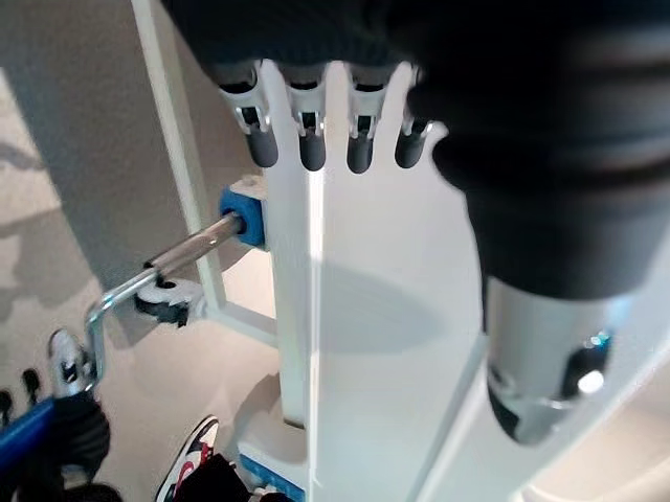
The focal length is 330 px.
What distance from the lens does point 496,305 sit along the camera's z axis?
0.068m

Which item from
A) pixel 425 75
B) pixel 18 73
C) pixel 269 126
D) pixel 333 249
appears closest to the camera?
pixel 425 75

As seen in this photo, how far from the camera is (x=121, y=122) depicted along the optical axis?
498 mm

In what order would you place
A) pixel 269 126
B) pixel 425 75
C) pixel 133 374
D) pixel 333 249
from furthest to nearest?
pixel 133 374
pixel 333 249
pixel 269 126
pixel 425 75

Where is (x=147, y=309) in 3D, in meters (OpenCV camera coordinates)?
(-0.337, 0.071, 0.563)

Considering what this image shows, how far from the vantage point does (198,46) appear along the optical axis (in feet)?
0.230

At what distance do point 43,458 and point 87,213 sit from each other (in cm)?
41.3

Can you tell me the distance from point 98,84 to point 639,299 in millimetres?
632

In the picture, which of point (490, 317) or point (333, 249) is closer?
point (490, 317)

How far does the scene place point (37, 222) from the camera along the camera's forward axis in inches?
17.34

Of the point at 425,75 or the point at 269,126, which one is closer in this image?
the point at 425,75

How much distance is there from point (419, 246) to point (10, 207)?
0.524 metres

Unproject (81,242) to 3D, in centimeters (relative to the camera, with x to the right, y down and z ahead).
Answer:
(-39.5, -3.9, 49.3)

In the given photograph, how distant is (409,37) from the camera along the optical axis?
0.052m

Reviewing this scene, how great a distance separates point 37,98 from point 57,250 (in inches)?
7.85

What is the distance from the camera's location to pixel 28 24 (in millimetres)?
376

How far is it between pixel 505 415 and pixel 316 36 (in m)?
0.092

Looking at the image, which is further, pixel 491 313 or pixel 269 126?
pixel 269 126

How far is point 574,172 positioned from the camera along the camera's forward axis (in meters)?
0.047

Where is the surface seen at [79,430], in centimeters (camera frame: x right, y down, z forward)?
(-16.9, 10.4, 20.8)

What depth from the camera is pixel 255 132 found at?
0.142m

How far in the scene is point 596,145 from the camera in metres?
0.045

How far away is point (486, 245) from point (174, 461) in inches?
38.44
